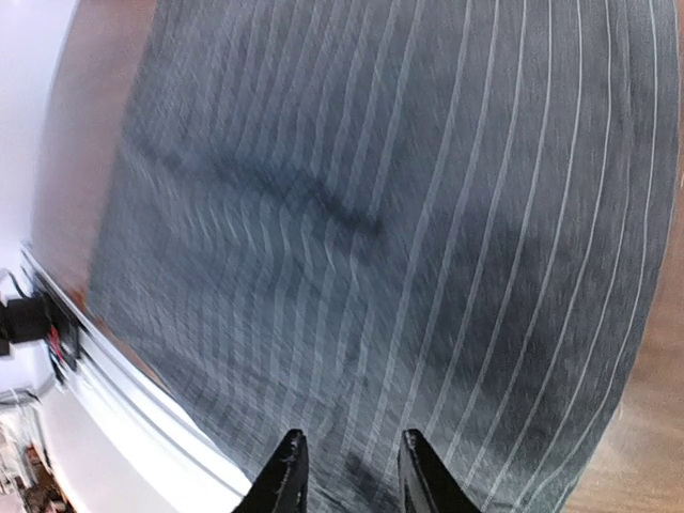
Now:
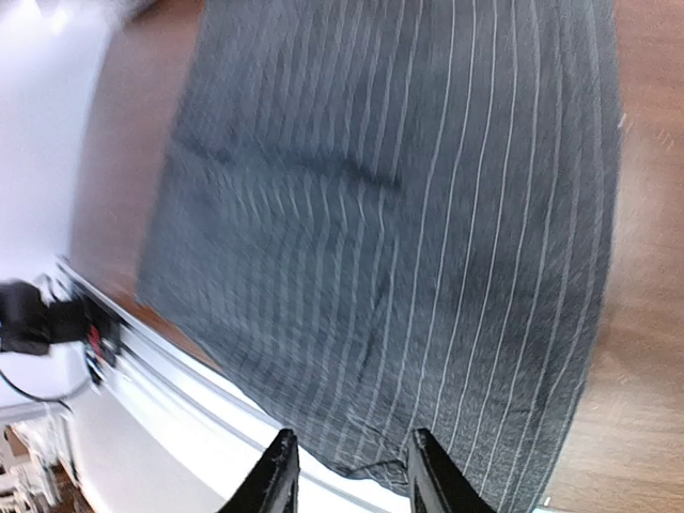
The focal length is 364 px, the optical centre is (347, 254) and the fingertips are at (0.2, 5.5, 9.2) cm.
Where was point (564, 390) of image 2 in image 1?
[555, 490]
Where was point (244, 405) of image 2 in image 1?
[203, 439]
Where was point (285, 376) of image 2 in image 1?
[243, 423]
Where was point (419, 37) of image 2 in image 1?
[420, 24]
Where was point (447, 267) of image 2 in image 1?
[432, 344]
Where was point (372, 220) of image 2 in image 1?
[343, 272]
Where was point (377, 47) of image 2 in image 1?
[364, 34]
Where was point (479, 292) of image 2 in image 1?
[469, 378]
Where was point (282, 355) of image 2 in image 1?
[239, 400]
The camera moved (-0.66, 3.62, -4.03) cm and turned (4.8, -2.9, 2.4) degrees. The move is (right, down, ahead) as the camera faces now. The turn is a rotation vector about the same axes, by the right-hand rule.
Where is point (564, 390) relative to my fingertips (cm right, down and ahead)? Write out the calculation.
Match in image 1: (555, 490)
Lens distortion: too large to triangulate
Estimated depth ≈ 13.4 cm
Right of the camera ≈ 9.7 cm
Down from the camera ≈ 6.1 cm
Offset = (right, down, depth) - fingertips = (9.7, 6.1, 13.4) - (0.2, 5.5, 9.2) = (9.5, 0.6, 4.2) cm
Between the fingers? no
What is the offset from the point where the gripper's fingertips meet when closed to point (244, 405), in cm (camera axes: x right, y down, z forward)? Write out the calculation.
Match in image 1: (203, 439)
Lens distortion: too large to triangulate
Estimated depth ≈ 25.1 cm
Right of the camera ≈ -7.8 cm
Down from the camera ≈ 11.4 cm
Offset = (right, down, depth) - fingertips = (-7.8, 11.4, 25.1) - (0.2, 5.5, 9.2) = (-8.0, 5.9, 15.9) cm
Between the fingers? no
